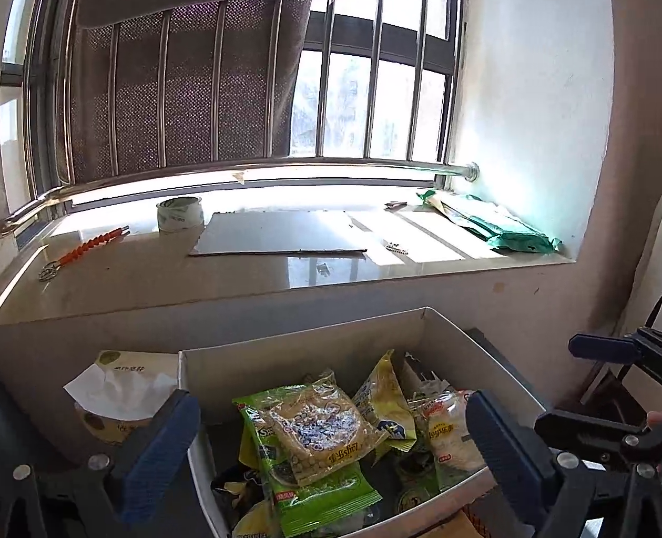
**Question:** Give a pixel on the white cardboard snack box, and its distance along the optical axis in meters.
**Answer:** (299, 349), 0.323 m

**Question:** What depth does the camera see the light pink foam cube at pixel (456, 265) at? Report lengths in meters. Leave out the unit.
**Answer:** Not in frame

